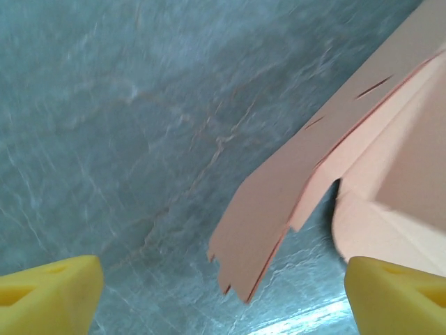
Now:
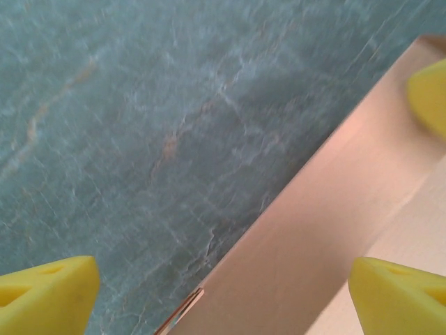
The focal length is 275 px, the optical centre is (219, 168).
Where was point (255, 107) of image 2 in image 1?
out of view
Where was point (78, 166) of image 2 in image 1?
out of view
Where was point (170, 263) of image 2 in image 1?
[283, 65]
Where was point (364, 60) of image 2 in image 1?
out of view
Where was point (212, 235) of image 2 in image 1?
[328, 47]
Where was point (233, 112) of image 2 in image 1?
out of view
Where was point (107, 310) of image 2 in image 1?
[215, 98]
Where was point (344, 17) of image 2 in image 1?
out of view
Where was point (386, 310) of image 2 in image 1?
on the gripper
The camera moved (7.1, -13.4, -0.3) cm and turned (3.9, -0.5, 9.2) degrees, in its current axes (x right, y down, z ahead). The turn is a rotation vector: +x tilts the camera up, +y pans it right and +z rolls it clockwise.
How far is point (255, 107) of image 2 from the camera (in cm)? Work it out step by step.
In image 1: out of view, so can't triangulate
Depth by eye ≈ 22.5 cm
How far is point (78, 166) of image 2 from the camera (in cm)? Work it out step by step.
In image 1: out of view, so can't triangulate
Depth by eye ≈ 21.5 cm
